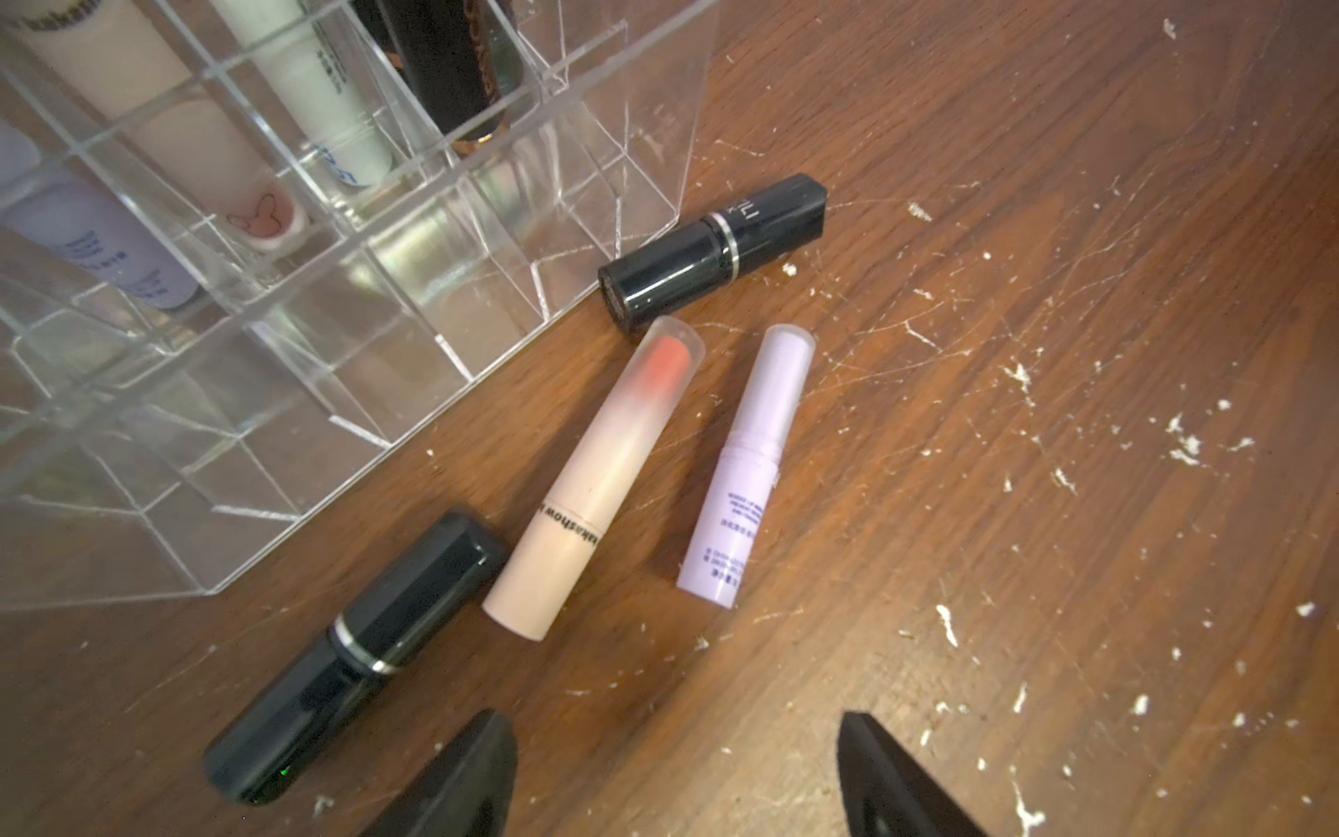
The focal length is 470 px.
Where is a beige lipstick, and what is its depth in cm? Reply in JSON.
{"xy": [593, 478], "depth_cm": 12.9}
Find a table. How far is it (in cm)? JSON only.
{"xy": [1014, 216], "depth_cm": 19.0}
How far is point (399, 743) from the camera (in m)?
0.128
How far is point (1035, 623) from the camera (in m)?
0.158
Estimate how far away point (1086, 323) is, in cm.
18.4
